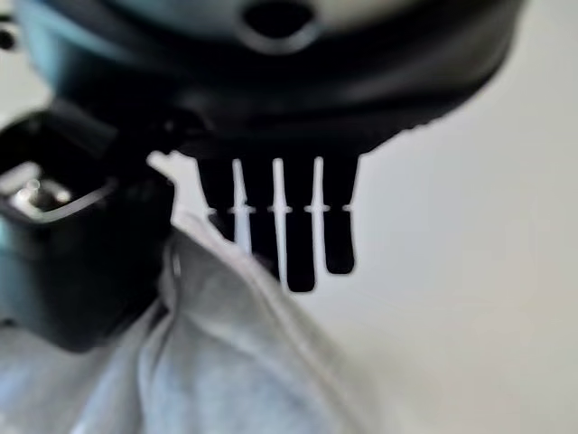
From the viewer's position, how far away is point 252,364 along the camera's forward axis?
10.6cm

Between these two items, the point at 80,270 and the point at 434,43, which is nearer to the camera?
the point at 434,43

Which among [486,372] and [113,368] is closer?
[113,368]

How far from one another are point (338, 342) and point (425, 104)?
0.549ft

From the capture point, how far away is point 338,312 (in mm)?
197

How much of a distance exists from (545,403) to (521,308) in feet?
0.18

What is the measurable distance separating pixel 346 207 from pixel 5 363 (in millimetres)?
162

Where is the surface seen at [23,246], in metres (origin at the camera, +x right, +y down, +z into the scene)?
(-0.075, 0.006, 0.077)

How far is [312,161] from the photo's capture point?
10.4cm

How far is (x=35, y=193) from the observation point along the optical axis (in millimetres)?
82

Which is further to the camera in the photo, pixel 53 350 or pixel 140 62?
pixel 53 350

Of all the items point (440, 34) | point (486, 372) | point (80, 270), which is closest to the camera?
point (440, 34)

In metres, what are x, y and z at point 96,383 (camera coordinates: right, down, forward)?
(-0.079, 0.065, 0.112)

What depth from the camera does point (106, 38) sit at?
0.188 ft

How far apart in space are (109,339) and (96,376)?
1.7 cm

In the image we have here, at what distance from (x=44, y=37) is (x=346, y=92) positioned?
0.07 metres

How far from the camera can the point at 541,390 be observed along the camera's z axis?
0.16 m

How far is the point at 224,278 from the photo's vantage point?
0.10 metres

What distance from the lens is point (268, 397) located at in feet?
0.31

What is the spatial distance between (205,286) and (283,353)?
1.70 inches

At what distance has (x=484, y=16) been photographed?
4.8 centimetres

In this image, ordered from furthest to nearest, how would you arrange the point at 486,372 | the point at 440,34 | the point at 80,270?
the point at 486,372
the point at 80,270
the point at 440,34

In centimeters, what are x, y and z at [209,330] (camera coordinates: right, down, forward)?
(-3.2, 4.2, 11.0)
